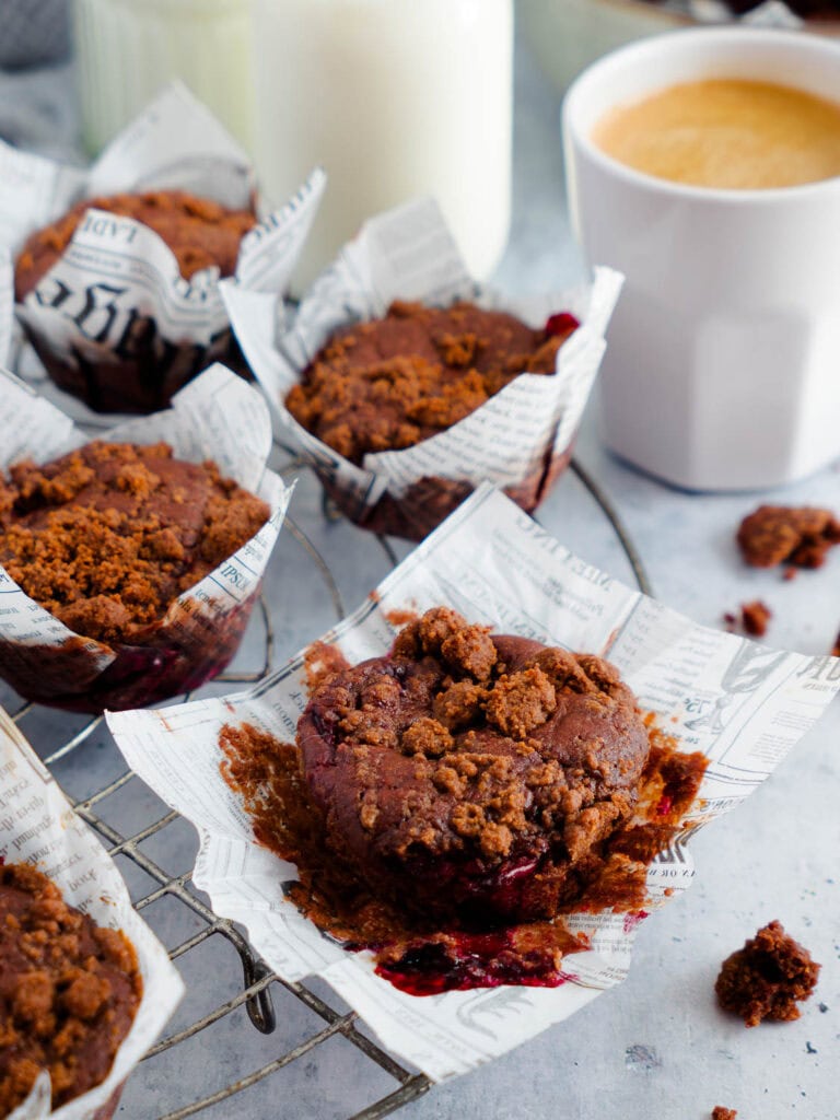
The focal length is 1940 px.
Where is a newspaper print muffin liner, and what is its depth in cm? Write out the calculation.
Location: (468, 445)
Edge pixels: (223, 283), (572, 441)
Apparent size = √((572 − 223)² + (441 − 283)²) = 383 px
Actual size ≈ 9.4 cm
Distance from the camera = focal length × actual size / apparent size = 1940 × 9.4 / 383 = 47.6 cm
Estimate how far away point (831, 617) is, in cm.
48.7
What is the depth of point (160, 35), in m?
0.574
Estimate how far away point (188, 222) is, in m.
0.523
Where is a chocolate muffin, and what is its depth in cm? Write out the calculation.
Location: (473, 768)
Edge pixels: (301, 758), (638, 782)
Apparent size = √((638 − 301)² + (782 − 758)²) = 338 px
Actual size ≈ 6.7 cm
Distance from the camera = focal length × actual size / apparent size = 1940 × 6.7 / 338 = 38.5 cm
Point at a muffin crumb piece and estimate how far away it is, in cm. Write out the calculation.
Location: (766, 978)
Edge pixels: (725, 1011), (805, 948)
Apparent size = √((805 − 725)² + (1011 − 948)²) = 102 px
Actual size ≈ 2.1 cm
Distance from the camera = focal length × actual size / apparent size = 1940 × 2.1 / 102 = 39.9 cm
